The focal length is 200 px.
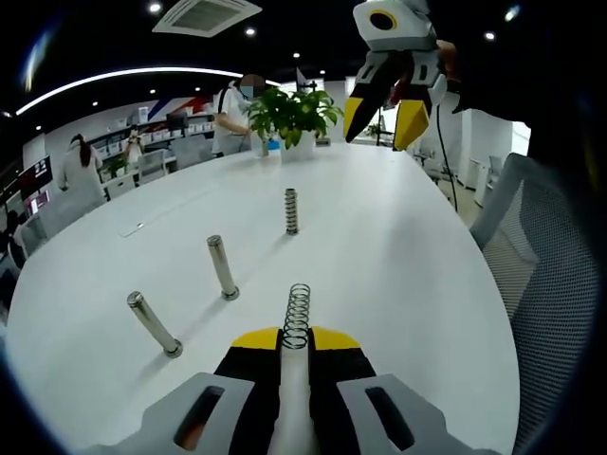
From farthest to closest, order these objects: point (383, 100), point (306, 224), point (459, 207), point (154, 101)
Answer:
point (154, 101) → point (459, 207) → point (306, 224) → point (383, 100)

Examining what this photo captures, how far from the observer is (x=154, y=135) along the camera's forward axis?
3693 mm

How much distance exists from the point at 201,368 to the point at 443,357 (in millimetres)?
170

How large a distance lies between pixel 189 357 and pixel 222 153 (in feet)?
5.321

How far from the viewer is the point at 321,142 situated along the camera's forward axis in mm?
1385

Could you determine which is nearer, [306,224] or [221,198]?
[306,224]

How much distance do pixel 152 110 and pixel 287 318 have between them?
247.77 inches

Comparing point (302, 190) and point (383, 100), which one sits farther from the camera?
point (302, 190)

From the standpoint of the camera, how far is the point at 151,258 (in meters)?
0.219

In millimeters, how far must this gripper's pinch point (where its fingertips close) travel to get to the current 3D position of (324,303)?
45

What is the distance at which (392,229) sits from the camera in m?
0.258

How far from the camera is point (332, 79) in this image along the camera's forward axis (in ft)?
13.611

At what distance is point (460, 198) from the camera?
2702 millimetres

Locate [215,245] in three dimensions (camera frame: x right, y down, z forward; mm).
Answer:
(-60, 7, 138)

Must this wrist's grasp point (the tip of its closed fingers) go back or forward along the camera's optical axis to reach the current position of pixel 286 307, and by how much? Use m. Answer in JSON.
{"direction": "forward", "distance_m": 0.039}

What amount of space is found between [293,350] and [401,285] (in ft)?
0.370

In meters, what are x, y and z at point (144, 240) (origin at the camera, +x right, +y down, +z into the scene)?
(-0.256, 0.007, 0.264)

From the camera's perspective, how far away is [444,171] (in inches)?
95.68

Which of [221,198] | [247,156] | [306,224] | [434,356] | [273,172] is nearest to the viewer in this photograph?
[434,356]

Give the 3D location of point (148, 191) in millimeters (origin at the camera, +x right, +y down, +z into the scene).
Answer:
(-561, -165, 588)

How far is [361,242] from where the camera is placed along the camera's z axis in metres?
0.235

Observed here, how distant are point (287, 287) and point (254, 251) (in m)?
0.072

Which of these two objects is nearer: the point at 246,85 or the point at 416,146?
the point at 246,85

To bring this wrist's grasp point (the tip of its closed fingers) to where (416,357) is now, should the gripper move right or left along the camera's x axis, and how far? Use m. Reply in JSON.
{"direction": "right", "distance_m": 0.079}

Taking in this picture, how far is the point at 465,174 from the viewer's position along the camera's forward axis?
3113mm

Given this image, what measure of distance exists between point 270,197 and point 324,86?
5.686 meters

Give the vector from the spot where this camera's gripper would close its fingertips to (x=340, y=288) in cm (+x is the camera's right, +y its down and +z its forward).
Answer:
(3.4, -1.2, 5.5)
